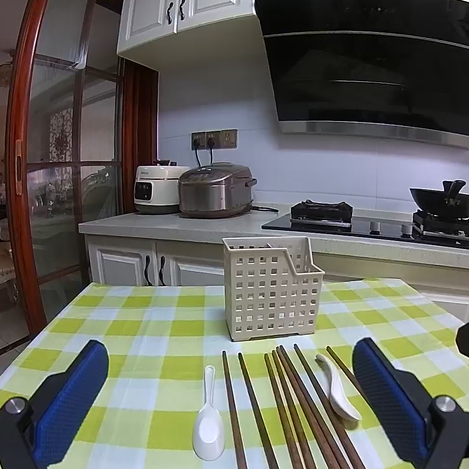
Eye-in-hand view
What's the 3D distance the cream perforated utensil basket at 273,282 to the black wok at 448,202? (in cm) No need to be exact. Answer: Estimated: 73 centimeters.
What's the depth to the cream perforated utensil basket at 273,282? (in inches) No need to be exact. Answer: 17 inches.
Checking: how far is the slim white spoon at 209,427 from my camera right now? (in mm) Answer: It's about 254 millimeters away.
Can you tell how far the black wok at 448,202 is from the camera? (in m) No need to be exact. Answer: About 0.74 meters.
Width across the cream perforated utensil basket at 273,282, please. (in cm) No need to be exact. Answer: Approximately 15 centimeters.
